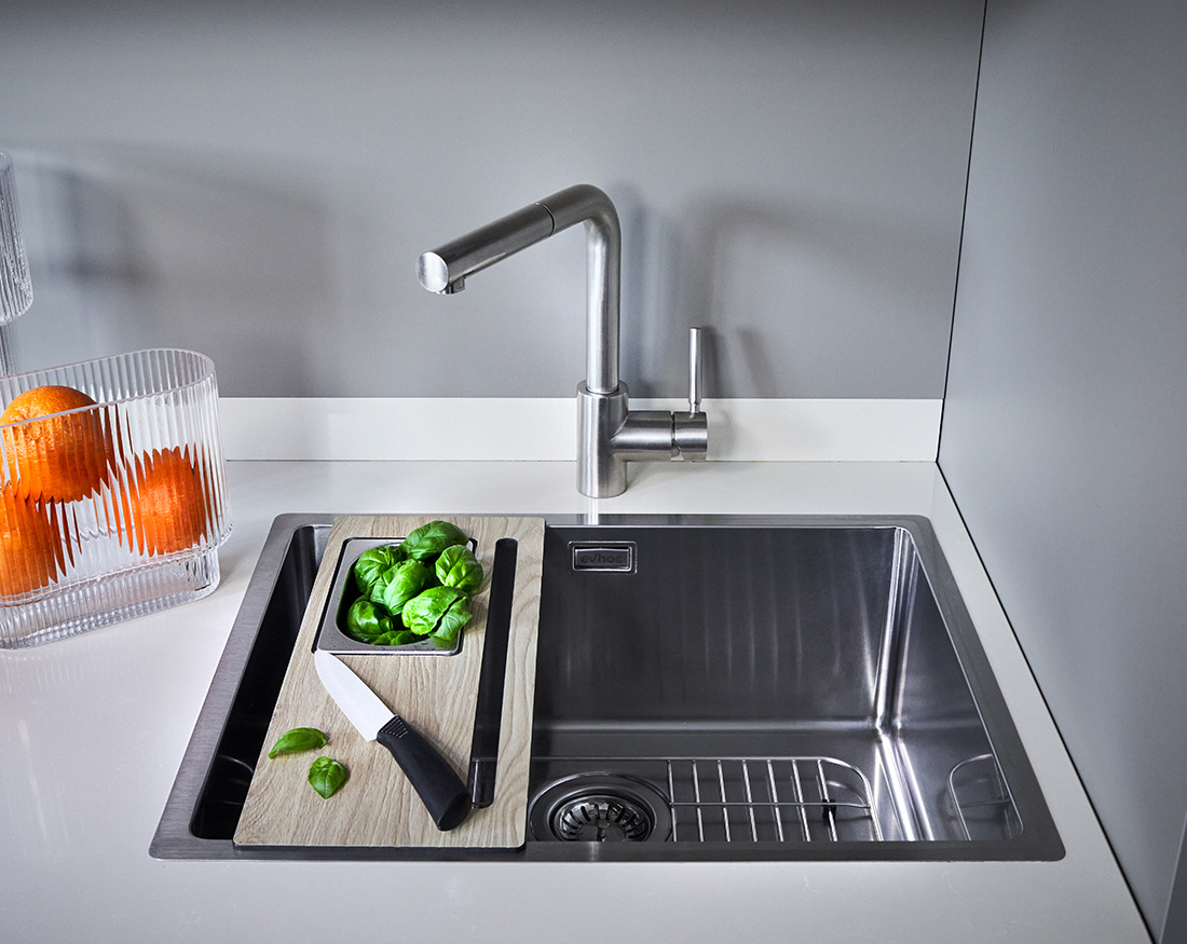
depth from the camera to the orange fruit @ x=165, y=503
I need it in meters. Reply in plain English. 1.28 metres.
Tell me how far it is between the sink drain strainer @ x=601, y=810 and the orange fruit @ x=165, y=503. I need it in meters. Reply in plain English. My estimate is 0.41 metres.
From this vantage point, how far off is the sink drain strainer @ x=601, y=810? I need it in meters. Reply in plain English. 1.37 metres.
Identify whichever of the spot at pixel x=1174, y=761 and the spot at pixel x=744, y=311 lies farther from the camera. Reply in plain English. The spot at pixel x=744, y=311 is farther.
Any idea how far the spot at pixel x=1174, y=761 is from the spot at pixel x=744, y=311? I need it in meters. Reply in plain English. roughly 0.62 metres
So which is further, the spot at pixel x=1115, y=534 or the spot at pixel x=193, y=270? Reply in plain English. The spot at pixel x=193, y=270 is deeper.
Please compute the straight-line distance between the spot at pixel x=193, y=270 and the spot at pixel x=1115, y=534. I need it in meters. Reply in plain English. Straight line: 0.81 metres.
